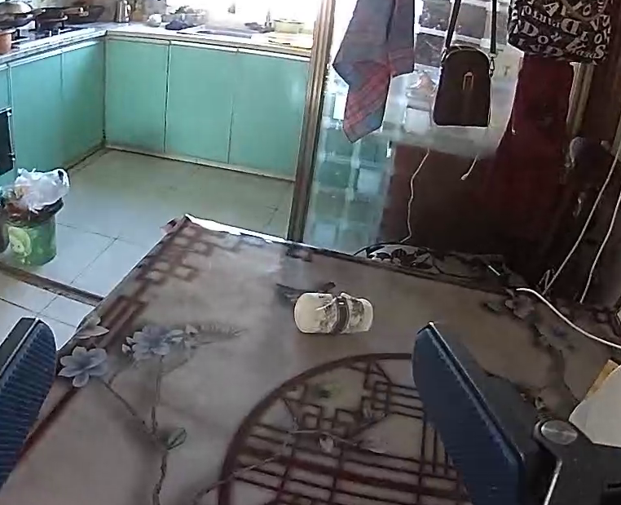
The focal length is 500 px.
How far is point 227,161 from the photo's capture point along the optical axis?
2.837 metres

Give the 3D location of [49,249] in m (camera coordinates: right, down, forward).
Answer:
(-1.036, 0.007, 1.823)

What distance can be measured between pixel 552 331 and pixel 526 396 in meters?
0.168

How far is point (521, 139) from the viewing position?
3.599 ft

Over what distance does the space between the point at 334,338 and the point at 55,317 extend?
130.5 cm

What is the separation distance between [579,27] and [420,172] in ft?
1.780

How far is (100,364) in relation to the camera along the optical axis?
53.9cm

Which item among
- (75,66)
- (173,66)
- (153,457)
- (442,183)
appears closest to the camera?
(153,457)

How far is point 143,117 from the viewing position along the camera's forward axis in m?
2.762

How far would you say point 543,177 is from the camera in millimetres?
1130

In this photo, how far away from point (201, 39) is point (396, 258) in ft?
6.139

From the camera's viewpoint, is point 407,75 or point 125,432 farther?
point 407,75

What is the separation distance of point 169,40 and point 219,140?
2.104ft

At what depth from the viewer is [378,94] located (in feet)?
3.745

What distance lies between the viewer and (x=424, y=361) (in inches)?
4.95

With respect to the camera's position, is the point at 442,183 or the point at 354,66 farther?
the point at 442,183

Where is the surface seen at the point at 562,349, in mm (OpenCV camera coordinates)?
(386, 155, 689)

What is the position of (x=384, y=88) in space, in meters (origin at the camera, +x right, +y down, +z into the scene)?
(0.181, -0.377, 1.131)

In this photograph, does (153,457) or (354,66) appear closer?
(153,457)

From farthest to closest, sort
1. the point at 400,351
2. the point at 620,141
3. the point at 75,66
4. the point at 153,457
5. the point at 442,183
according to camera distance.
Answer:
the point at 75,66
the point at 442,183
the point at 620,141
the point at 400,351
the point at 153,457

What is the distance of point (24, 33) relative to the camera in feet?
7.044

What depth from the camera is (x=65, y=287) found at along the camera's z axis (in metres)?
1.731

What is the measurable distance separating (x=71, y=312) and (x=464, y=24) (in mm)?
1532
